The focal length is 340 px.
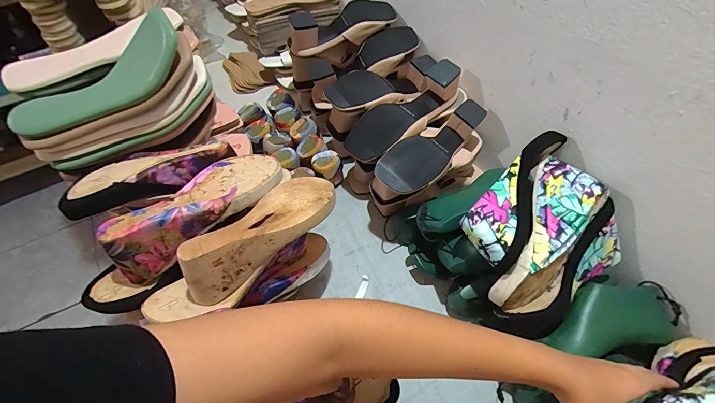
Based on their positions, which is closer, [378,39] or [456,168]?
[456,168]

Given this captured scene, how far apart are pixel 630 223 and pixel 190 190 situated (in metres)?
0.61

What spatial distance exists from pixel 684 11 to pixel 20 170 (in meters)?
2.32

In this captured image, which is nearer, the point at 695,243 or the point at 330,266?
the point at 695,243

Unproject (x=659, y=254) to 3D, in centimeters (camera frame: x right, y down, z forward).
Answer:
(41.1, 7.2, 46.2)

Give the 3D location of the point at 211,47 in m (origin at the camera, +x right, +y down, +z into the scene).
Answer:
(-0.419, -0.440, 0.972)

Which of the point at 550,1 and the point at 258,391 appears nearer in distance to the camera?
the point at 258,391

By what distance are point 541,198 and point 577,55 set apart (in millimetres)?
192

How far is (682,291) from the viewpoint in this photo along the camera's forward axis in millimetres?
456

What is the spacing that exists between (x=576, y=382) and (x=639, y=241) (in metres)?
0.29

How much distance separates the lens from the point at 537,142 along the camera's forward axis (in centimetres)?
48.1

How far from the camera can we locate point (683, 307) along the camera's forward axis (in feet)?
1.51

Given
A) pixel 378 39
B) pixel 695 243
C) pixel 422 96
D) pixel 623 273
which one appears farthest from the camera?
pixel 378 39

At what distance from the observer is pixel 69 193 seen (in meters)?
0.43

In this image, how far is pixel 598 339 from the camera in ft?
1.45

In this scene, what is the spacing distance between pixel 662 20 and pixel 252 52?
921 mm

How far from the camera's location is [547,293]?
0.47 meters

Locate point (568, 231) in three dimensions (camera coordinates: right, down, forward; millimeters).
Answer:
(278, 40, 447)

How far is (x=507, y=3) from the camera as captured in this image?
50.6 centimetres

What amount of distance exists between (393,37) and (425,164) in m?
0.35

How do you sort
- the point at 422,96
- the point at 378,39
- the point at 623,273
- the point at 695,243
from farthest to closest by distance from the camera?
the point at 378,39
the point at 422,96
the point at 623,273
the point at 695,243

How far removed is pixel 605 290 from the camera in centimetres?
46.3

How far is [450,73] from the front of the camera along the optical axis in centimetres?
60.5
